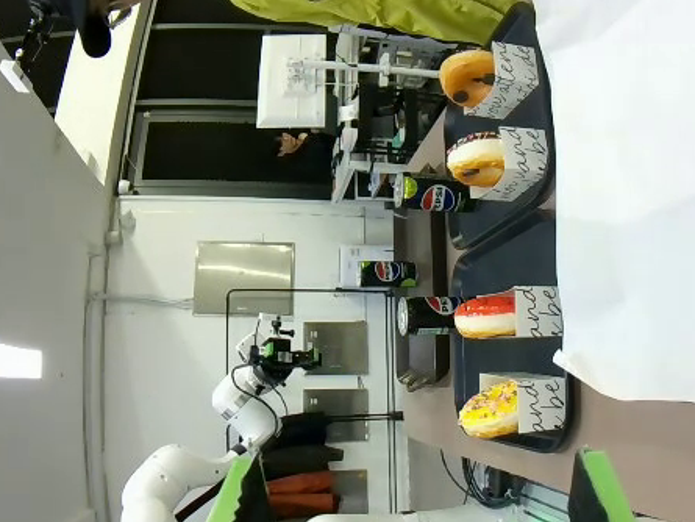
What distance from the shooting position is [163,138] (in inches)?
202.00

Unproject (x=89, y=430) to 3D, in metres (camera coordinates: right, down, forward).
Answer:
(-2.162, 1.349, 4.216)

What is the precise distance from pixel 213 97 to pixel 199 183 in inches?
33.77

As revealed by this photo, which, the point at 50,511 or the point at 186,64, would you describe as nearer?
the point at 50,511

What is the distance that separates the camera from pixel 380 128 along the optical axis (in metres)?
3.188

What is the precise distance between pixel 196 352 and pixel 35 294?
165.1cm

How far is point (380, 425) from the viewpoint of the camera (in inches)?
187.67

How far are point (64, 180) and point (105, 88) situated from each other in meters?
1.127

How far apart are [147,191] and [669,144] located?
16.876 feet

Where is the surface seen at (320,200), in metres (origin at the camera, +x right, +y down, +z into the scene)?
(-0.247, -0.551, 5.162)

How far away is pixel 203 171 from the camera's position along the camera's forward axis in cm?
513.5

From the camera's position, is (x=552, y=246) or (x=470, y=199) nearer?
(x=552, y=246)

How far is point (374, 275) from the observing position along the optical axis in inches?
42.88

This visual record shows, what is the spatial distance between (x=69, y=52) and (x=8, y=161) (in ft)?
6.197

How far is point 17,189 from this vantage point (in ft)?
10.633

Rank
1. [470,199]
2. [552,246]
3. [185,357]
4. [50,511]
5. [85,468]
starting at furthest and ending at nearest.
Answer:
1. [185,357]
2. [85,468]
3. [50,511]
4. [470,199]
5. [552,246]

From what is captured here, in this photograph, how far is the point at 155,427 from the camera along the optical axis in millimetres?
4607

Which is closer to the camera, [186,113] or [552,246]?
[552,246]

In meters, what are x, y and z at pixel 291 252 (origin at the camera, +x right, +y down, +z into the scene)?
(-0.504, -0.080, 5.051)

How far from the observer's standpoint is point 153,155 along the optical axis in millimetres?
5102

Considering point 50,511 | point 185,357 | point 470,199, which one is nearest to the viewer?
point 470,199

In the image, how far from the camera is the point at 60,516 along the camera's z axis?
3475 mm

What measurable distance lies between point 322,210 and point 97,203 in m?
2.018
